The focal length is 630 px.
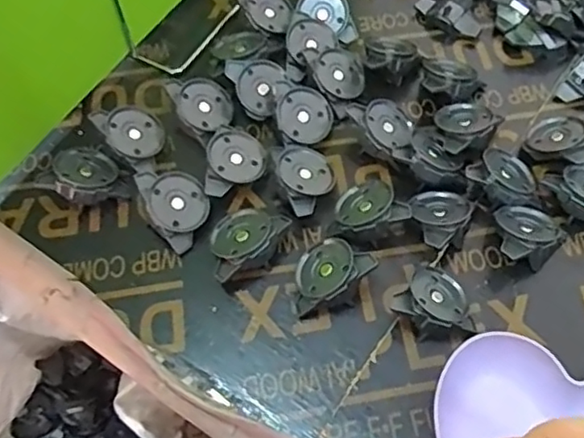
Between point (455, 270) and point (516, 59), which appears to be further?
point (516, 59)

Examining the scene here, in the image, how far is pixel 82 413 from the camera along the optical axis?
2.788 ft

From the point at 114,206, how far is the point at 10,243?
21.5 cm

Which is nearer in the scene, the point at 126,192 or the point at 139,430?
the point at 126,192

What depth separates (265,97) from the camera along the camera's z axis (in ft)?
1.604

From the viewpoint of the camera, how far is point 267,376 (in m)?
0.400

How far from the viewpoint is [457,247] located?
43.7 centimetres

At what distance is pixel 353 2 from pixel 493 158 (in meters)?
0.216

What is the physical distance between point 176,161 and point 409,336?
21.8 centimetres

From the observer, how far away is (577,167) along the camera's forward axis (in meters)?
0.441

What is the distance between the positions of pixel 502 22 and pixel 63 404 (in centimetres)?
72.1

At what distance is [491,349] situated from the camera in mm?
372

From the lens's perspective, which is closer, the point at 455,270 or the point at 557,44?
the point at 455,270

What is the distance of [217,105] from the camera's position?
0.490m

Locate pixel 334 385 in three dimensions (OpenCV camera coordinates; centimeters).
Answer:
(2.7, 10.4, 39.5)

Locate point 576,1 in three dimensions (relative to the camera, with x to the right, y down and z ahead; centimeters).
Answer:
(22.4, -17.2, 48.8)

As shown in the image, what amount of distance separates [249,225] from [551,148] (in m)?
0.224

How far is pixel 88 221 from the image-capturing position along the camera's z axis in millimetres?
458

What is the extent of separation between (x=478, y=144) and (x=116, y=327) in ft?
0.910

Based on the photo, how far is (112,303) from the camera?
1.415ft

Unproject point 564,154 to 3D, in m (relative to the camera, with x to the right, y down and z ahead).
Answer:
(0.194, -0.046, 0.442)

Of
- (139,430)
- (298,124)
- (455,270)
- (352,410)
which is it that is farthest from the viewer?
(139,430)

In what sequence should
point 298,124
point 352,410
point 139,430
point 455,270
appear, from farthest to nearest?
point 139,430, point 298,124, point 455,270, point 352,410
